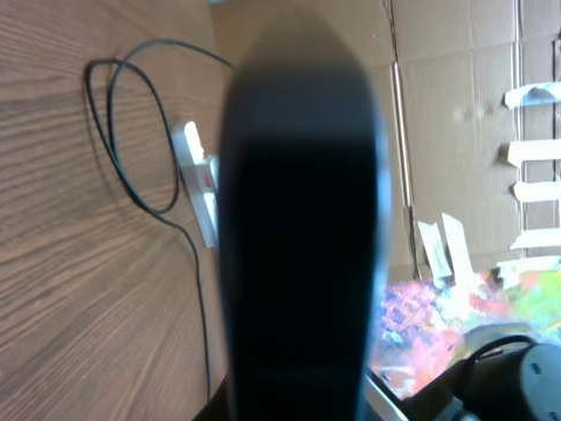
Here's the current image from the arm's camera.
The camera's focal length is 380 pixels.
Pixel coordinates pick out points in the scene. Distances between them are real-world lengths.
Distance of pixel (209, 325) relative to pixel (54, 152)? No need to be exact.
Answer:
Straight-line distance, pixel (54, 152) to pixel (209, 325): 373 mm.
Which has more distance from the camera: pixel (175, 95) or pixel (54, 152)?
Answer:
Of the pair pixel (54, 152) and pixel (175, 95), the one farther out is pixel (175, 95).
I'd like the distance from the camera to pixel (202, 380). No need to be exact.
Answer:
Pixel (202, 380) lies at roughly 67 mm from the camera.
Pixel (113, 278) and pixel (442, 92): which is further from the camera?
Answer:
Measured from the camera, the farther of pixel (113, 278) and pixel (442, 92) is pixel (442, 92).
